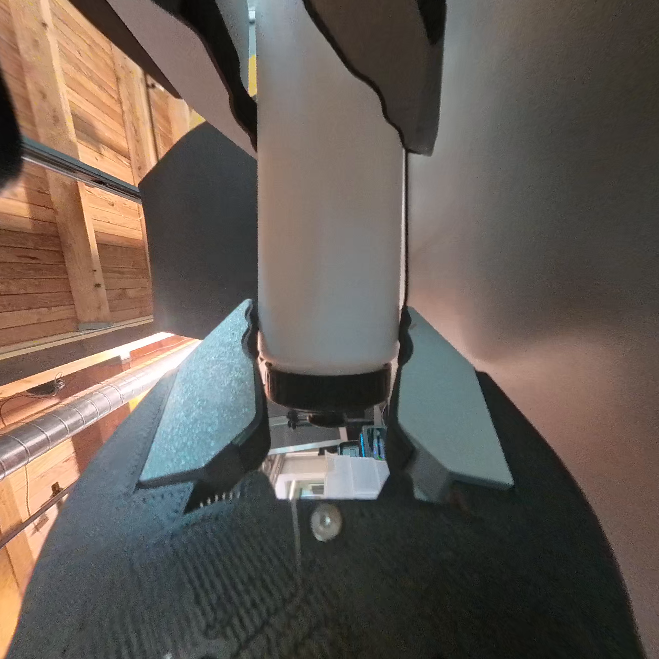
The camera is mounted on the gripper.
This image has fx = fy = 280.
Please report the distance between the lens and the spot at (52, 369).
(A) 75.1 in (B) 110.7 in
A
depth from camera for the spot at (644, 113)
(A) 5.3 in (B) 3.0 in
B
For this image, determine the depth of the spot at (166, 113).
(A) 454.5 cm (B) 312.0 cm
A
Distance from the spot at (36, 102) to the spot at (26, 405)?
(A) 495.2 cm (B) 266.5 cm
B
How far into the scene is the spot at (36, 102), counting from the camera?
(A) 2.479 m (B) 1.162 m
A
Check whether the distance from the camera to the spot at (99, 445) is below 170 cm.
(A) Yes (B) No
B
